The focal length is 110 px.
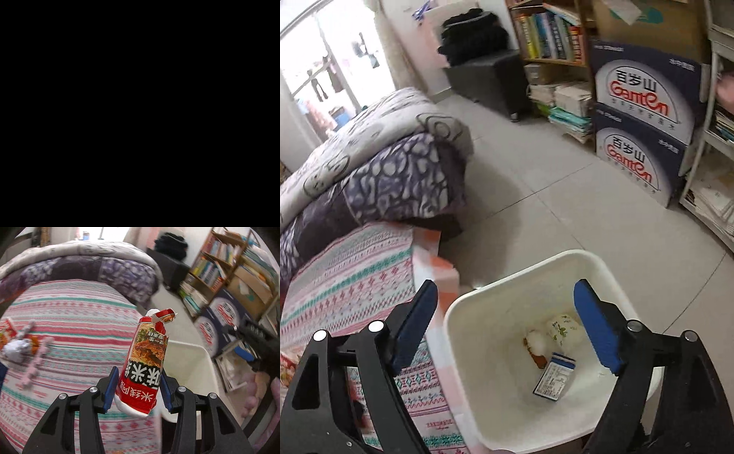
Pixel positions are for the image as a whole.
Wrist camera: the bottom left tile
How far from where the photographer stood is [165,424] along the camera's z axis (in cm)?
18.1

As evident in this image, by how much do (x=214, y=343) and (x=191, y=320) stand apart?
1.152 feet

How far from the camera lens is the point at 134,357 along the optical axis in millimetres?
101

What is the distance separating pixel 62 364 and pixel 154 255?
1.99m

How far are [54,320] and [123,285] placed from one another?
349 mm

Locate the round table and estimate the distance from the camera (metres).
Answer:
(73,325), 0.245 metres

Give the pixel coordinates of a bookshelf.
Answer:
(219, 272)

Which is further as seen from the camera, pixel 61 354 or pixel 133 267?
pixel 133 267

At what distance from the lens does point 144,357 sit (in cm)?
9.9

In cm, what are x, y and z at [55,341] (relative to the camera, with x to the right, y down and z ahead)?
(-19.9, -0.2, 20.5)

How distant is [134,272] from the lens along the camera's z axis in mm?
429

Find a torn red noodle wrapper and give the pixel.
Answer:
[145, 367]

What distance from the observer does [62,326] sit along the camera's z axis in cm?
23.2

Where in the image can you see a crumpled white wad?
[15, 350]

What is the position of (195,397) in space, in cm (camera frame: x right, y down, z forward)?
(4.5, 4.3, 6.7)

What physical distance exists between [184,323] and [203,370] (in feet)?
2.07

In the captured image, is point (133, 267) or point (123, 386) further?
point (133, 267)

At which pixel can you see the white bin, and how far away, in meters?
(190, 367), 0.390 meters

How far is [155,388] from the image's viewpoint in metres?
0.09

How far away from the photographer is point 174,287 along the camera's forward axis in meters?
1.13

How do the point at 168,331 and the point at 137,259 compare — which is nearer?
the point at 137,259

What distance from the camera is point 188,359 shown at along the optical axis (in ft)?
1.22
